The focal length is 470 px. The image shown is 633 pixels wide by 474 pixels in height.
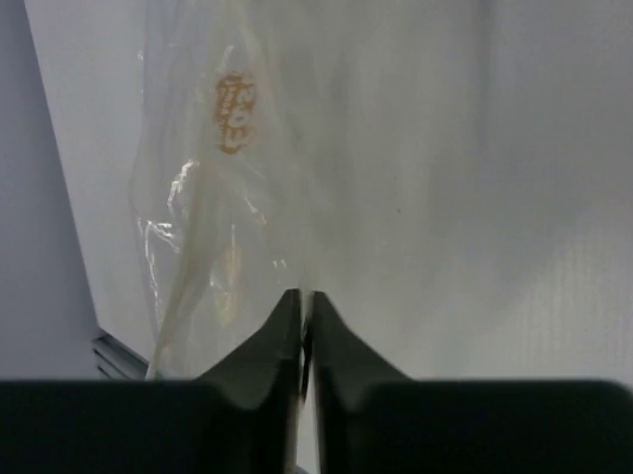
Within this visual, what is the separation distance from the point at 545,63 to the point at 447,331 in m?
0.126

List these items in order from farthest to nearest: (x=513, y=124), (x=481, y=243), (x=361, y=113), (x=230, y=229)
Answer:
1. (x=230, y=229)
2. (x=361, y=113)
3. (x=481, y=243)
4. (x=513, y=124)

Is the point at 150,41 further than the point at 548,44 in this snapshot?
Yes

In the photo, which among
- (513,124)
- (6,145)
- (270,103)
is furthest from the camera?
(6,145)

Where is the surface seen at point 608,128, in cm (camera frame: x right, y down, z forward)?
(10.0, -3.7, 16.0)

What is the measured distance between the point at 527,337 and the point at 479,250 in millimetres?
42

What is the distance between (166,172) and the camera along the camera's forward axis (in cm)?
39.3

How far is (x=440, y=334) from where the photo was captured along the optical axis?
23.2 centimetres

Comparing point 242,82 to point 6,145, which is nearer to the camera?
point 242,82

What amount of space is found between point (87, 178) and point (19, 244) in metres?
0.169

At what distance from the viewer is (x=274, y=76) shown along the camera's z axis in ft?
0.885

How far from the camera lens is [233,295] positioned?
1.176 ft

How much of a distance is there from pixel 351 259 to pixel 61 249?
1.791ft

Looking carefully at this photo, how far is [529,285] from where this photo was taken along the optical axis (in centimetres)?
19.3

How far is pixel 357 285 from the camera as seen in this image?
10.42 inches

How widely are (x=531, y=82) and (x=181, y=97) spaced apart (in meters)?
0.254

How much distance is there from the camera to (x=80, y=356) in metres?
0.694

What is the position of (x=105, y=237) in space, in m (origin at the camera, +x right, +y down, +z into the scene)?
(-0.250, 0.001, 0.548)

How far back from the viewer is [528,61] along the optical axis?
172 mm

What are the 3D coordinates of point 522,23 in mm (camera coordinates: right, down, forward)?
(75, -78, 171)

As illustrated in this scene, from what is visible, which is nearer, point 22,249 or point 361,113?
point 361,113

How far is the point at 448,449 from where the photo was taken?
0.031 m

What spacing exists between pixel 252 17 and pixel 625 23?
0.192 metres
